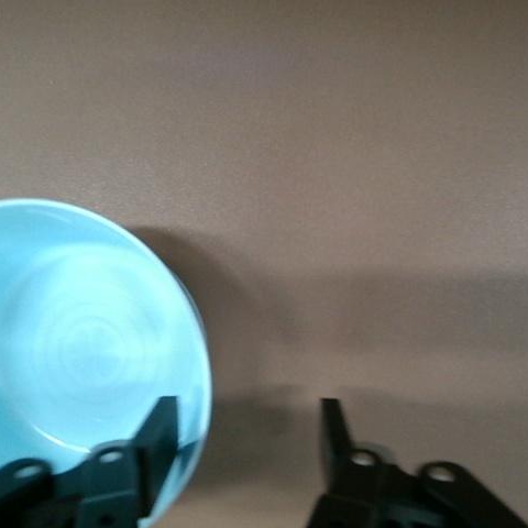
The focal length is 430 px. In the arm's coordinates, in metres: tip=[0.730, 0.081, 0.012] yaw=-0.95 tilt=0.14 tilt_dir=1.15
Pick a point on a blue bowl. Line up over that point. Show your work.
Blue bowl: pixel (58, 330)
Spot straight below the gripper: (256, 408)
Error right in the image ~ -0.082 m
Error up in the image ~ 0.034 m
Image right, in the arm's axes = (cos(yaw), sin(yaw)) = (cos(-0.95), sin(-0.95)) = (0.582, -0.813)
Image up, in the arm's axes = (-sin(yaw), cos(yaw)) = (0.813, 0.582)
Move = error right * image right + error up * image up = -0.082 * (0.582, -0.813) + 0.034 * (0.813, 0.582) = (-0.020, 0.086) m
Goal = tip + move = (0.730, 0.081) + (-0.020, 0.086) = (0.710, 0.167) m
Distance to move = sqrt((-0.020)**2 + 0.086**2) = 0.088 m
Lined up already (within 0.02 m)? 0.088 >= 0.02, so no
